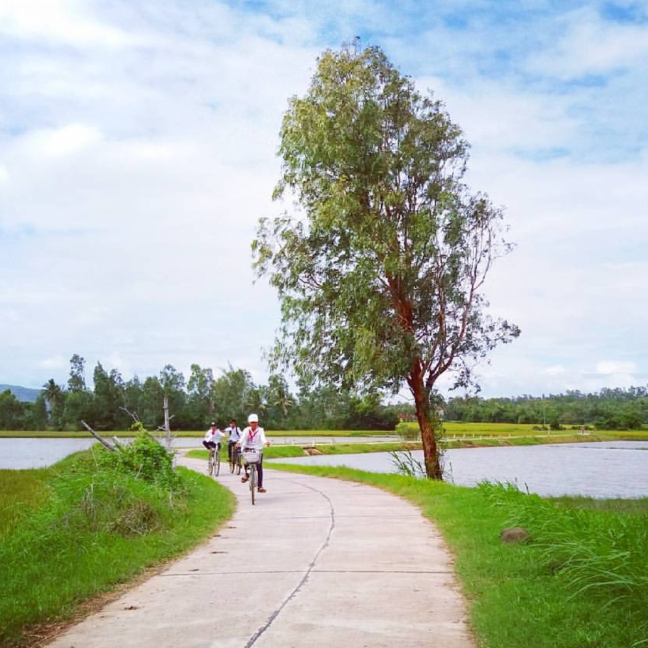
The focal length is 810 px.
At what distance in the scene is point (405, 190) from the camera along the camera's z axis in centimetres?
2228

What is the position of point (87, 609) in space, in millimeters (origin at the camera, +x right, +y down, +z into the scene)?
(-2087, 2516, 7039)

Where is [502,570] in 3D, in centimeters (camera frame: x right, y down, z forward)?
(179, 248, 801)

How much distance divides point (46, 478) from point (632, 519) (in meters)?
13.9

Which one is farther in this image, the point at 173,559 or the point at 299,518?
the point at 299,518

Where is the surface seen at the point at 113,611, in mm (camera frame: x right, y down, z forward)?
(-1823, 2486, 6916)

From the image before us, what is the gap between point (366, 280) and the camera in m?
21.1

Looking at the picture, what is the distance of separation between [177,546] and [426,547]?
3.18m

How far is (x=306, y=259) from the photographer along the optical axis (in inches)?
880

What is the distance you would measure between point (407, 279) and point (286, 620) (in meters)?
16.2

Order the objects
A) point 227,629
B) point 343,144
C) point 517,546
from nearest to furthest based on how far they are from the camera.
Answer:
point 227,629, point 517,546, point 343,144

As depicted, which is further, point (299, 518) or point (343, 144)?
point (343, 144)

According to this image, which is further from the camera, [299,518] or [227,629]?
[299,518]

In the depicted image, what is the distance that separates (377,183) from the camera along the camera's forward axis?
21.8 meters

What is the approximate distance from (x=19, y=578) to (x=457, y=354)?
53.3 ft

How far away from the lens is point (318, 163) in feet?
73.0

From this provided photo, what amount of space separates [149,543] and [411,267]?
42.4ft

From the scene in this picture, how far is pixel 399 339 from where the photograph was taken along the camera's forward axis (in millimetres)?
21244

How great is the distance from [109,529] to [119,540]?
0.76 m

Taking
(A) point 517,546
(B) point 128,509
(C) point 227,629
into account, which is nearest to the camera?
(C) point 227,629

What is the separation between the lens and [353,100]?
2194cm

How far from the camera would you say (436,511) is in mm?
13732

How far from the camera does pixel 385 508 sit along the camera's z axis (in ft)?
48.7
